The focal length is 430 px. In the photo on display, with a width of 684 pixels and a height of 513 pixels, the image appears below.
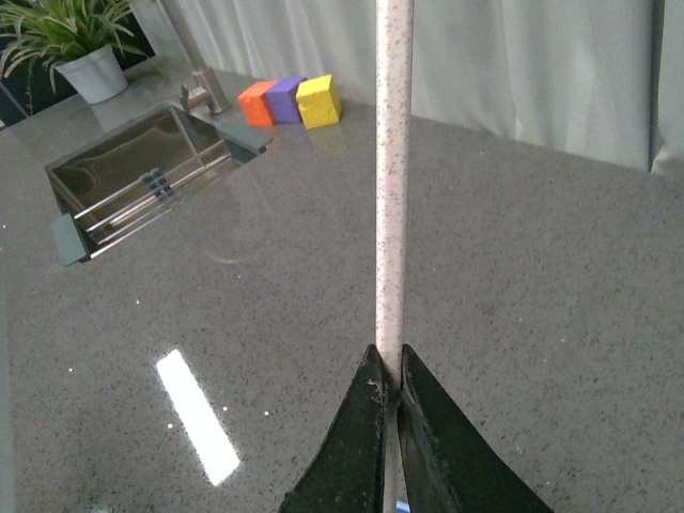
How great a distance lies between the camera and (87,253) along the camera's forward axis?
2.138ft

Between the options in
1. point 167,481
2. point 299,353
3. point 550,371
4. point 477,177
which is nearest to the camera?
point 550,371

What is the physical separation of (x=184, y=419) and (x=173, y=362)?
74 mm

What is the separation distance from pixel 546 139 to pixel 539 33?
12.5 centimetres

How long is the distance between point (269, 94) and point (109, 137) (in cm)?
56.4

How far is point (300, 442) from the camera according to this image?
0.33 meters

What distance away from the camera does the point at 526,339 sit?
1.101 feet

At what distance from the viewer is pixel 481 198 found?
0.48 metres

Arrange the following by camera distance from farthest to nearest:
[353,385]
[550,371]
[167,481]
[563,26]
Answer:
[563,26] > [167,481] > [550,371] > [353,385]

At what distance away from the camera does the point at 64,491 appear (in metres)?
0.35

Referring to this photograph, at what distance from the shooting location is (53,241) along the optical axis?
0.72 m

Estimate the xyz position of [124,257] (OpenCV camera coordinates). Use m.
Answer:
(-0.315, -0.007, 0.613)

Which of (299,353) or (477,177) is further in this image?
(477,177)

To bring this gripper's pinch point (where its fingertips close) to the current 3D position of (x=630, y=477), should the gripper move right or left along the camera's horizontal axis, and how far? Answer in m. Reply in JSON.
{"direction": "right", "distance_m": 0.162}

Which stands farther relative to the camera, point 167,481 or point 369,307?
point 369,307

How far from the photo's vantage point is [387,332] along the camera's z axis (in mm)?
92

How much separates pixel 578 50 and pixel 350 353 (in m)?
0.38

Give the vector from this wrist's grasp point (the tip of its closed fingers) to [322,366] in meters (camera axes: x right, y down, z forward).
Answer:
(-0.025, 0.069, 0.273)

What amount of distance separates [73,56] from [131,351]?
1.23 metres

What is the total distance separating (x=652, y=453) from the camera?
0.836 feet

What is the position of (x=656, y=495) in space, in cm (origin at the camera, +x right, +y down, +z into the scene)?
(17.8, 13.3, 24.0)

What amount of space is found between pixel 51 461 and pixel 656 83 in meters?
0.64

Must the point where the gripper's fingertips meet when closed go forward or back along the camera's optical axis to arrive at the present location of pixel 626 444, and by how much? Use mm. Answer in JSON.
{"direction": "forward", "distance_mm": 162}

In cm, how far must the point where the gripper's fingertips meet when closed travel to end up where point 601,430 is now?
24.9

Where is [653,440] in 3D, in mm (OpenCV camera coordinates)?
(192, 111, 260)

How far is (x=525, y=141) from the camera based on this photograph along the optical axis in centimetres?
54.0
